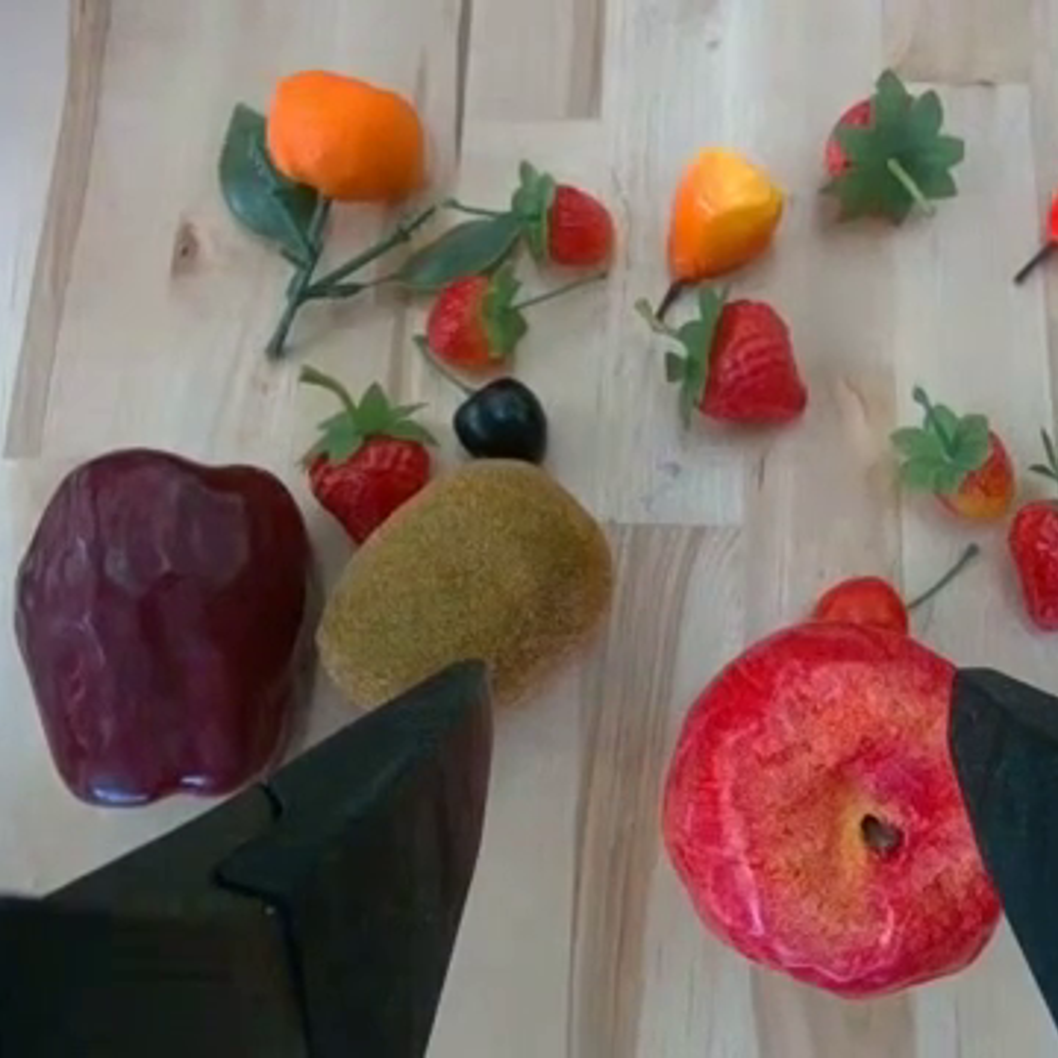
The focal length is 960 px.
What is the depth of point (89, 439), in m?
0.278
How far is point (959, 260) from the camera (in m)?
0.277
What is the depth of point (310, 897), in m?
0.062
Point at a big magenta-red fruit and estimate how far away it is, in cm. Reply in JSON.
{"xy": [168, 562], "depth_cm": 20.9}
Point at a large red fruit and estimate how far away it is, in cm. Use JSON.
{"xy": [815, 818], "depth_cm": 18.4}
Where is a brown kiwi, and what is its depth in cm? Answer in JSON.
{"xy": [474, 577], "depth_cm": 21.2}
